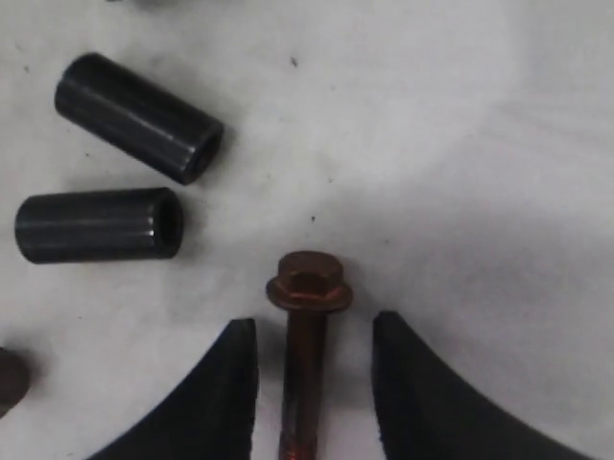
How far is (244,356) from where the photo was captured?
98mm

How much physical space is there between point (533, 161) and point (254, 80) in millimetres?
73

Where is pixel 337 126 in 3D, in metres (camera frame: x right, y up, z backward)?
(0.007, 0.021, -0.120)

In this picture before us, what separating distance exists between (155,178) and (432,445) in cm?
9.2

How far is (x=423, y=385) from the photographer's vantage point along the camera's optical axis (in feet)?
0.270

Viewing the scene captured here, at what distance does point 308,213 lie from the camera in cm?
12.4

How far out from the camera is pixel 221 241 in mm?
126

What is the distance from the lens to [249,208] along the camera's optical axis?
125mm

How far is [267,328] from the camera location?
12.9 centimetres

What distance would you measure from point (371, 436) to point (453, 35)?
10.8cm

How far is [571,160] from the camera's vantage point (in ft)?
0.384

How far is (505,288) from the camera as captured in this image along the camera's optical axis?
0.402ft

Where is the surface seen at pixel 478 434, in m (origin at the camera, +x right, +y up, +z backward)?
(0.024, -0.032, -0.068)

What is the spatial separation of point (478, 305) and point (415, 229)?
0.085 ft
